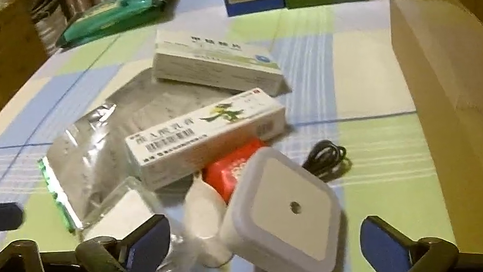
**If the robot pushed the silver foil pouch sideways toward the small white bottle at pixel (207, 226), would it push to the left or right, as seen by the camera?**
right

**If the green packet at pixel (115, 11) were moved to exactly where the silver foil pouch is, would it look bigger in the photo?**
yes

**If the silver foil pouch were pushed directly toward the centre of the photo, which way would it move in the image, left or right?**
right

**If I exchange the positions of the green packet at pixel (115, 11) and the white square night light, which way does the white square night light travel in this photo, left or right?**
left

**If objects were handed over in order from the top of the image to the bottom, which of the silver foil pouch or the small white bottle at pixel (207, 226) would be handed over first?**
the silver foil pouch

**If this photo is mirrored horizontally, which side of the white square night light will the small white bottle at pixel (207, 226) be on, left or right?**
right

